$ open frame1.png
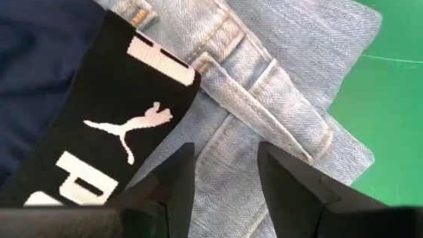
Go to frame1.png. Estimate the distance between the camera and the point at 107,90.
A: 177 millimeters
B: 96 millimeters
B
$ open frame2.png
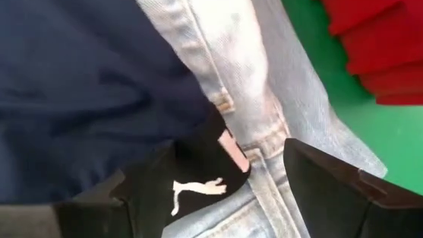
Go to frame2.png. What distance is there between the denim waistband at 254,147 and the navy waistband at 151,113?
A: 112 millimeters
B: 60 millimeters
B
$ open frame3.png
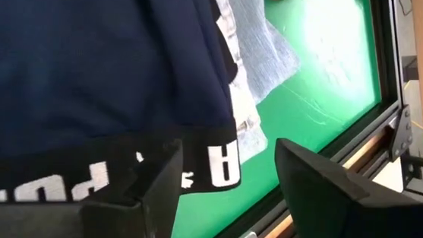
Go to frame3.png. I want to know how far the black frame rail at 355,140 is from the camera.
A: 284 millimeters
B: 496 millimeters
A
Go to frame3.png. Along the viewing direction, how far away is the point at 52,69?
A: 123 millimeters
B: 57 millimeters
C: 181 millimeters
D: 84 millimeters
A
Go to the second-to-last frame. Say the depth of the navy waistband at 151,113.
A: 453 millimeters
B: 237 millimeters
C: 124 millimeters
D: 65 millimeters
C
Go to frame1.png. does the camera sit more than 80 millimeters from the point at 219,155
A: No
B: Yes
B
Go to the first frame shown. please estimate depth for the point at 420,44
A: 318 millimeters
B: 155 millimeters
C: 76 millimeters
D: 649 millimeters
B
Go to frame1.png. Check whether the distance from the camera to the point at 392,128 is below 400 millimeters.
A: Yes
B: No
A
